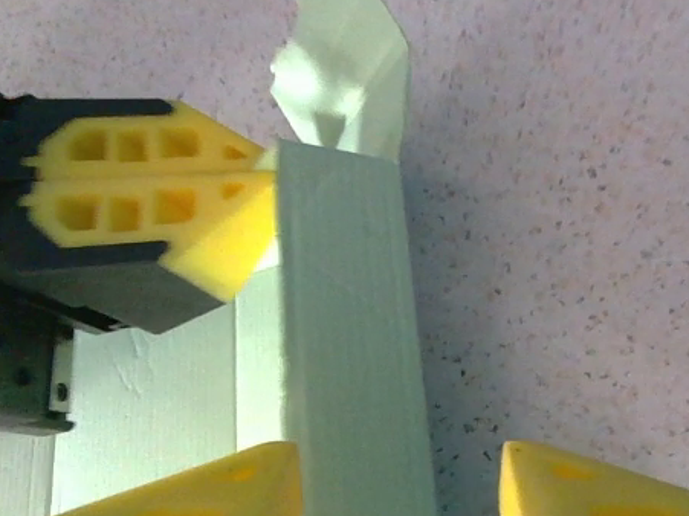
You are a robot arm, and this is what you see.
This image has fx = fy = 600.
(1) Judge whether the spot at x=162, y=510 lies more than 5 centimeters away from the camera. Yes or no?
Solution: Yes.
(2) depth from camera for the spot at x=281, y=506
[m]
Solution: 0.082
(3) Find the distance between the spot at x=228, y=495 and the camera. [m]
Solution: 0.075
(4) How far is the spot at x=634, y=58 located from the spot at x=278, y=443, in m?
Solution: 0.231
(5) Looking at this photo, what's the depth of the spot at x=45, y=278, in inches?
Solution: 5.9
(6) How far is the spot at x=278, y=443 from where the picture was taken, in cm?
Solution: 9.0
